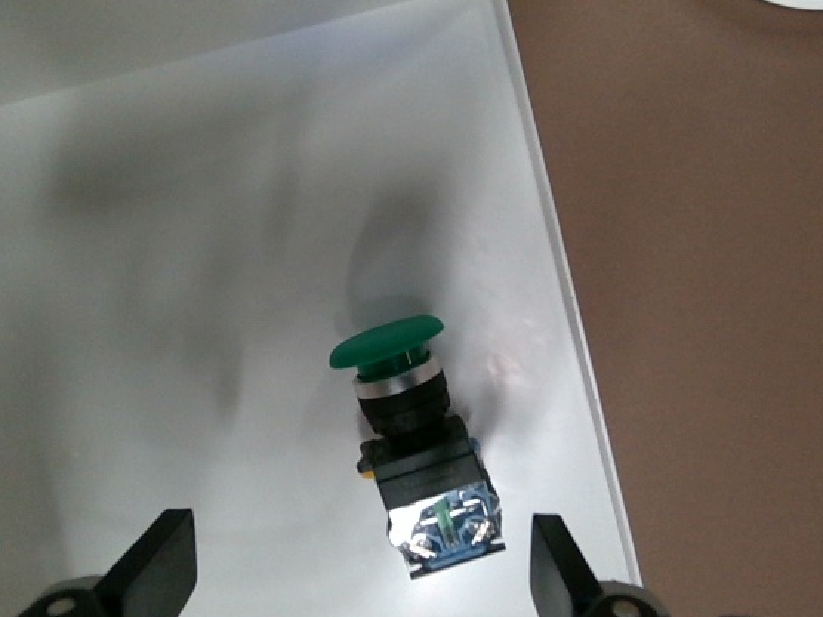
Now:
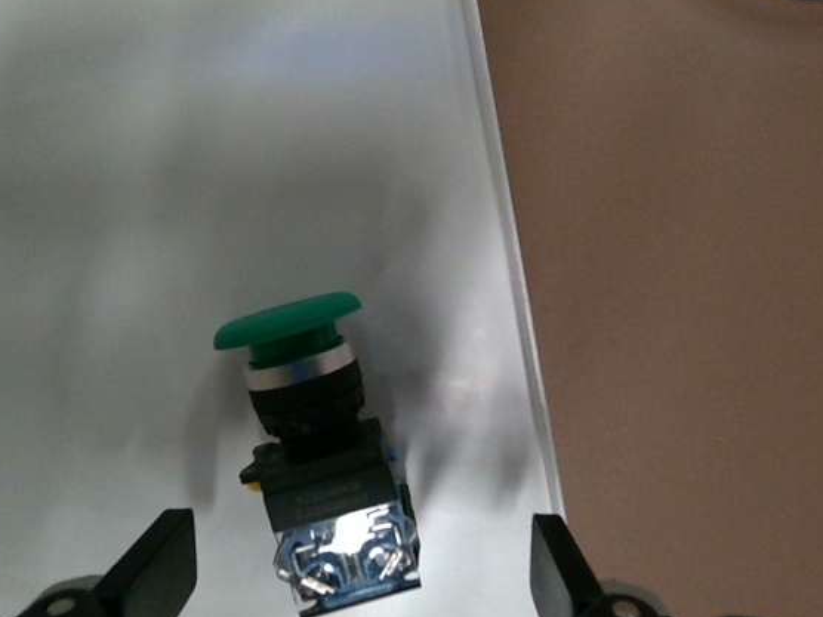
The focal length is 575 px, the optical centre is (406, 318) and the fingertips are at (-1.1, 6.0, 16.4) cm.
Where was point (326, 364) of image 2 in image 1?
[419, 377]
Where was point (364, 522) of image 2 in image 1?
[457, 499]
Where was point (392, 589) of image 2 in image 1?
[483, 552]
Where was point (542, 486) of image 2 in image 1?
[599, 466]
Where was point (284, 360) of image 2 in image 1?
[386, 375]
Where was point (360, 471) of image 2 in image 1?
[451, 459]
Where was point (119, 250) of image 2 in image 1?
[237, 290]
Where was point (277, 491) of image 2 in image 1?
[387, 478]
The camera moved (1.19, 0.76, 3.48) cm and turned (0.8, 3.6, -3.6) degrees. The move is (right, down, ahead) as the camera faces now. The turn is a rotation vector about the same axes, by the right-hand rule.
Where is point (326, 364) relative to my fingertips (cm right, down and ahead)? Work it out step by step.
Match in image 1: (419, 377)
Lens distortion: small
Corrected for the turn = (419, 377) rotated by (-0.8, -3.6, 3.6) degrees = (379, 385)
Disparity in x = 379 − 326 = 53 px
Pixels from centre = 379 − 406 = -27 px
Depth = (focal length × move right − pixels from centre × move ahead) / disparity = (575 × 1.19 − (-27) × 3.48) / 53 = (684.25 − (-93.96)) / 53 = 778.21 / 53 = 14.7 cm
Right of the camera = (x − centre x) × depth / focal length = (326 − 406) × 14.7 / 575 = -2.0 cm
Down from the camera = (y − centre y) × depth / focal length = (364 − 318) × 14.7 / 575 = 1.2 cm
Offset = (right, down, depth) − fingertips = (-2.0, 1.2, 14.7) − (-1.1, 6.0, 16.4) = (-0.9, -4.8, -1.7) cm
Is that point where the fingertips would close? no
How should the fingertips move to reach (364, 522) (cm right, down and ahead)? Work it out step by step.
Match in image 1: (457, 499)
Lens distortion: small
Corrected for the turn = (457, 499) rotated by (-0.8, -3.6, 3.6) degrees = (409, 509)
Disparity in x = 409 − 364 = 45 px
Pixels from centre = 409 − 406 = 3 px
Depth = (focal length × move right − pixels from centre × move ahead) / disparity = (575 × 1.19 − 3 × 3.48) / 45 = (684.25 − 10.44) / 45 = 673.81 / 45 = 15.0 cm
Right of the camera = (x − centre x) × depth / focal length = (364 − 406) × 15.0 / 575 = -1.1 cm
Down from the camera = (y − centre y) × depth / focal length = (522 − 318) × 15.0 / 575 = 5.3 cm
Offset = (right, down, depth) − fingertips = (-1.1, 5.3, 15.0) − (-1.1, 6.0, 16.4) = (0.0, -0.7, -1.4) cm
Is that point where the fingertips would close? yes
